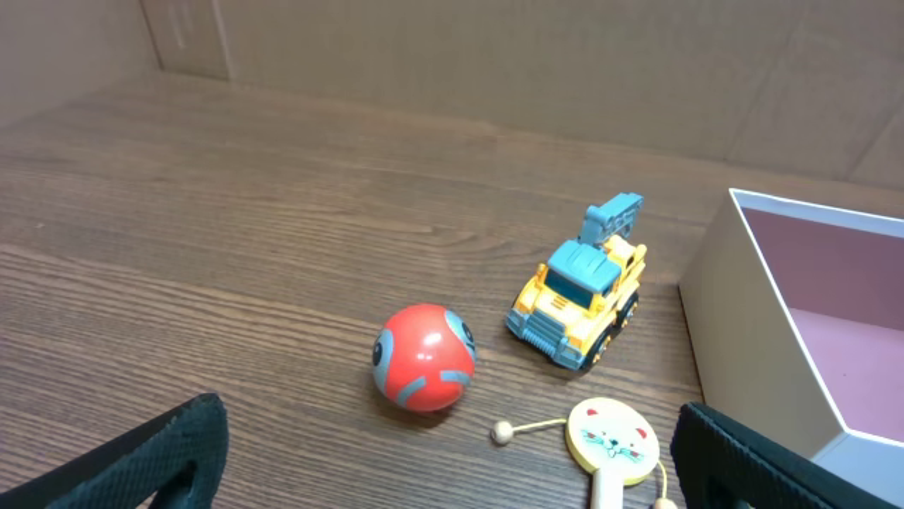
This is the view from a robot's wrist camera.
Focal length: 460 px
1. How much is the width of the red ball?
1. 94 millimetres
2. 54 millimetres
2.
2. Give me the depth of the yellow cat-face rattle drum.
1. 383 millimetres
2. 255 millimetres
2.
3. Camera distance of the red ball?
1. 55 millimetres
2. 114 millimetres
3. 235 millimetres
3.
